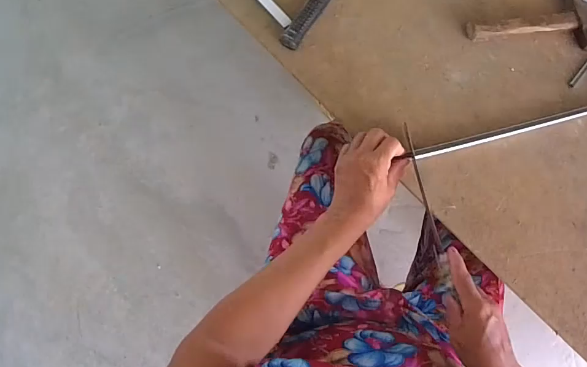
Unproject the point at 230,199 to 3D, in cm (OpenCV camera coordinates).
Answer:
(-17.4, 4.7, 103.0)

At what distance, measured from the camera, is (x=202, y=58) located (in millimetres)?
1124

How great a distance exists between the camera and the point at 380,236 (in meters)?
0.991

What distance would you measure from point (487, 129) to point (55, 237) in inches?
50.30

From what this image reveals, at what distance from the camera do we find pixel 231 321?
37.0 cm

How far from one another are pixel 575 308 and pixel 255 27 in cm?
63.4

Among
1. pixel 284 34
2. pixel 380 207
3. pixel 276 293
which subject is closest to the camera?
pixel 276 293

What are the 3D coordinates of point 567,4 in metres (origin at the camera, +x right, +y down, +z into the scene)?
(0.451, -0.296, 0.462)

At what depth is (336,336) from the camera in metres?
0.393

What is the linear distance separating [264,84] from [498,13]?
2.391 feet

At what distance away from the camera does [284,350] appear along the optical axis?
40.7 cm

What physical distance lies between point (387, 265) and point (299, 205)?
478 mm

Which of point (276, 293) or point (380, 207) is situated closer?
point (276, 293)

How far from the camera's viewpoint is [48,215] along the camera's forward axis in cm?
110.5

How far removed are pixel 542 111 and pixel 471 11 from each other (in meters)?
0.191

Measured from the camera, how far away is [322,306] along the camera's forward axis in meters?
0.447

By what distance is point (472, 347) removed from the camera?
337 mm

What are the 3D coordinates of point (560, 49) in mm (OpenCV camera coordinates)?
(420, -208, 468)

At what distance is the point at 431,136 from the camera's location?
47.7 centimetres

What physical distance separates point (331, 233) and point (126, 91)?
3.279 ft

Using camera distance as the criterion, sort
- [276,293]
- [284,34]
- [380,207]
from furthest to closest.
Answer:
[284,34] → [380,207] → [276,293]
